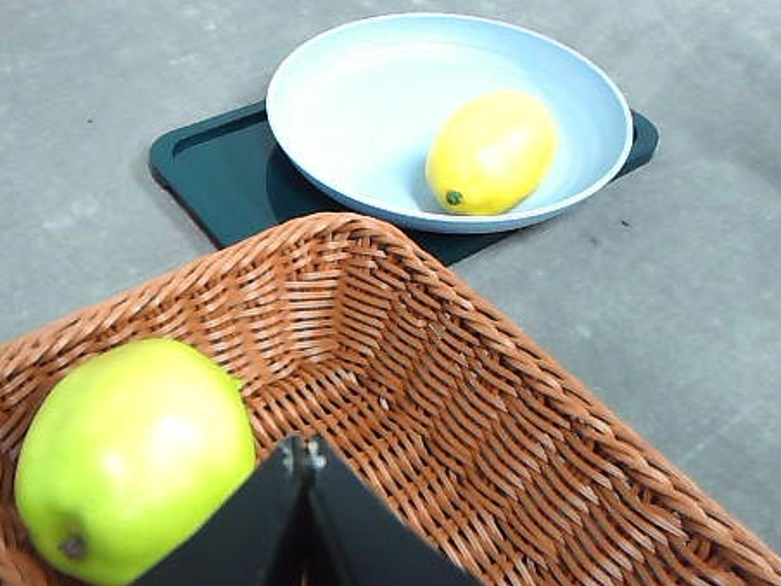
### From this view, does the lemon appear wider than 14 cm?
No

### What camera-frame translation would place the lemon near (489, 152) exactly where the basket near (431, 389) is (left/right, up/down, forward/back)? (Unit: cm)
Left: 4.1 cm; down: 10.9 cm; back: 7.6 cm

